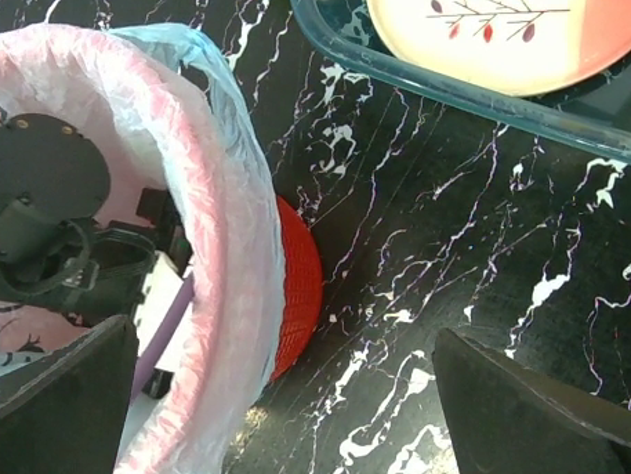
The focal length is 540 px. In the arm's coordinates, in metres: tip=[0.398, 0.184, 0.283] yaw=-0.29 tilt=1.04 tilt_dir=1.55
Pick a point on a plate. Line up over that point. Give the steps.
Plate: at (481, 6)
Going straight down, the gripper lands at: (439, 329)
Offset right in the image ≈ 0.042 m
Offset up in the image ≈ 0.223 m
Image right, in the arm's axes = (cos(yaw), sin(yaw)) = (cos(-0.29), sin(-0.29)) = (0.958, -0.286)
Image up, in the arm's axes = (-sin(yaw), cos(yaw)) = (0.286, 0.958)
Move = offset right × image right + offset up × image up = 0.042 × (0.958, -0.286) + 0.223 × (0.286, 0.958) = (0.104, 0.202) m
New position = tip + move = (0.398, 0.184) + (0.104, 0.202) = (0.502, 0.386) m
Distance to move = √(0.104² + 0.202²) = 0.227 m
Lined up already (within 0.02 m)? 0.227 ≥ 0.02, so no
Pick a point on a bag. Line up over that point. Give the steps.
Bag: at (112, 82)
Going straight down, the gripper lands at: (439, 329)
Offset right in the image ≈ -0.106 m
Offset up in the image ≈ 0.115 m
Image right, in the arm's axes = (cos(yaw), sin(yaw)) = (cos(-0.29), sin(-0.29)) = (0.958, -0.286)
Image up, in the arm's axes = (-sin(yaw), cos(yaw)) = (0.286, 0.958)
Move = offset right × image right + offset up × image up = -0.106 × (0.958, -0.286) + 0.115 × (0.286, 0.958) = (-0.069, 0.140) m
New position = tip + move = (0.398, 0.184) + (-0.069, 0.140) = (0.329, 0.324) m
Distance to move = √((-0.069)² + 0.140²) = 0.156 m
Lined up already (within 0.02 m)? 0.156 ≥ 0.02, so no
